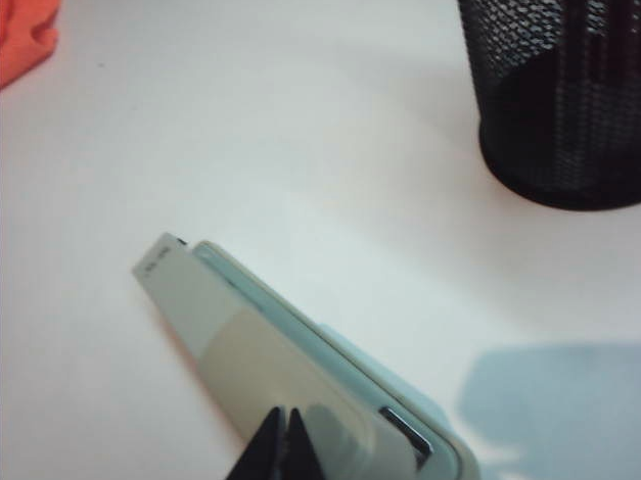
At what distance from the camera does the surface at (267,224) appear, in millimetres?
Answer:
217 mm
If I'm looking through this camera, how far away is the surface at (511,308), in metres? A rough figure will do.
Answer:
0.15 m
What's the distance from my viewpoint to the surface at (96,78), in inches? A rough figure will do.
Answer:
14 in
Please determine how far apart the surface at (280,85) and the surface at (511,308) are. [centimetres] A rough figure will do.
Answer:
17 cm
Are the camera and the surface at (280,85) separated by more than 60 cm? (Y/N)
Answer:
N
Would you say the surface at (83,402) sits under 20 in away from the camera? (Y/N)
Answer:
Y
